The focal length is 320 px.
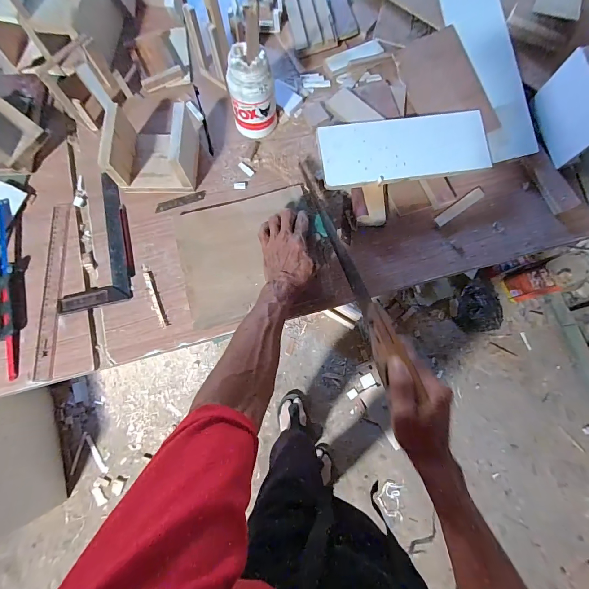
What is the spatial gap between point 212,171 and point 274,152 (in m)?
0.12

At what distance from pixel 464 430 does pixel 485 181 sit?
991 mm

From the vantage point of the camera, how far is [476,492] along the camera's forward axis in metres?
1.13

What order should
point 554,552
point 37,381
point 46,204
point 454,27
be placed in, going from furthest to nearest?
point 554,552 > point 454,27 > point 46,204 > point 37,381

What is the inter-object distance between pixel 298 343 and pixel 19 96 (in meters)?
1.03

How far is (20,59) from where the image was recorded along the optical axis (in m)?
0.61

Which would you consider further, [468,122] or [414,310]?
[414,310]

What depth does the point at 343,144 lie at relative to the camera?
0.56 metres

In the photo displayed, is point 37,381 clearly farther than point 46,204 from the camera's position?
No

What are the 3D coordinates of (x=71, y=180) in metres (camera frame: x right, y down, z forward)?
(-0.413, -0.211, 0.586)

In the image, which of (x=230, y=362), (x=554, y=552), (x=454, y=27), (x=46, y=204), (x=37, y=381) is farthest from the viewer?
(x=554, y=552)

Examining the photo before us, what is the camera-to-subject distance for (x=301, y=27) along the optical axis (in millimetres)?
659

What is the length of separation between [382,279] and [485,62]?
482 mm

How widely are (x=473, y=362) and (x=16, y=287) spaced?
142.0 cm

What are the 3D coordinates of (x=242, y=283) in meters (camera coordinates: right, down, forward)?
(-0.086, -0.017, 0.523)

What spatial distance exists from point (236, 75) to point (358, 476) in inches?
48.80

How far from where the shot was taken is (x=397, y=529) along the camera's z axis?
3.650 feet

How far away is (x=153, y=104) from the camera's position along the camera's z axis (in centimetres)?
63.1

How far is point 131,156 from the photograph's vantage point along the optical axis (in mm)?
568

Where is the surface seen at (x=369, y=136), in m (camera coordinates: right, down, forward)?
(0.133, -0.281, 0.563)

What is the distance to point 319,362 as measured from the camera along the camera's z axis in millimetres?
1261

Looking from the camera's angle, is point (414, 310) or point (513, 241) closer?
point (513, 241)

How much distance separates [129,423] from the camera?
47.17 inches
